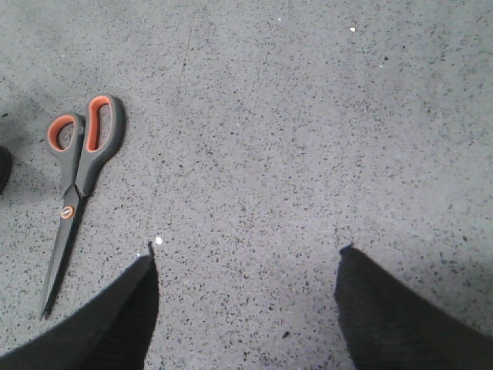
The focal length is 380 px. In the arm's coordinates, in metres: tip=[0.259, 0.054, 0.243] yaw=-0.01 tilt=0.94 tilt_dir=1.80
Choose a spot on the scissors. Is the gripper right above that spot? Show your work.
Scissors: pixel (82, 158)
Spot straight below the gripper: (320, 337)
Gap right in the image ~ -0.181 m
Gap up in the image ~ 0.154 m
Image right, in the arm's axes = (cos(yaw), sin(yaw)) = (cos(-0.01), sin(-0.01)) = (1.000, -0.010)
Image up, in the arm's axes = (-sin(yaw), cos(yaw)) = (0.010, 1.000)
Move = gap right * image right + gap up * image up = -0.181 * (1.000, -0.010) + 0.154 * (0.010, 1.000) = (-0.179, 0.156) m
Goal = tip + move = (0.259, 0.054) + (-0.179, 0.156) = (0.080, 0.210) m
Length of the move = sqrt((-0.179)**2 + 0.156**2) = 0.237 m
Lined up (within 0.02 m)? 0.237 >= 0.02, so no
